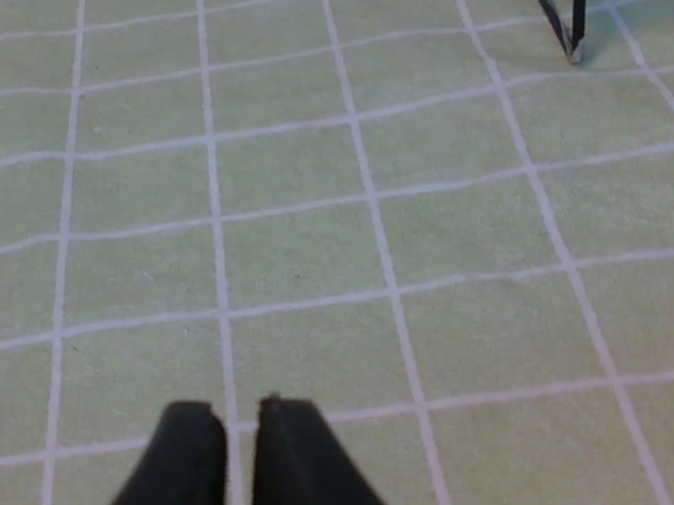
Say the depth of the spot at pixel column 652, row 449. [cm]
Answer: 31.1 centimetres from the camera.
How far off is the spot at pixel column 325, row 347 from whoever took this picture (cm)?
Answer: The depth is 34.3 centimetres.
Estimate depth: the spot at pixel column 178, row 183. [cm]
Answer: Around 40.6 centimetres.
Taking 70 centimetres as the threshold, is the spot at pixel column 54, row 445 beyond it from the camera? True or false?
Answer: false
